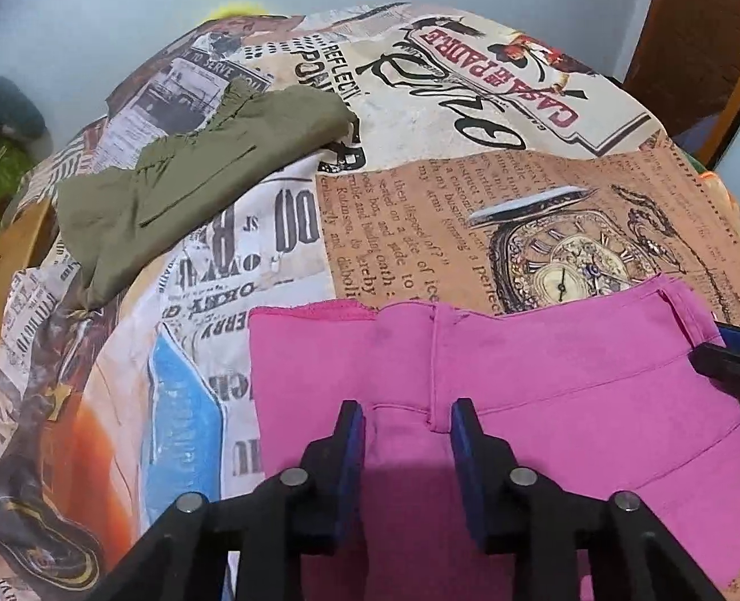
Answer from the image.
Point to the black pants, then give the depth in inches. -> black pants not visible
Is there an olive garment in view? True or false? -> true
What distance separates the point at (193, 64) from the camera? In inches, please. -> about 15.6 inches
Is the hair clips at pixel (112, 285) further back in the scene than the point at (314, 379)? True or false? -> not found
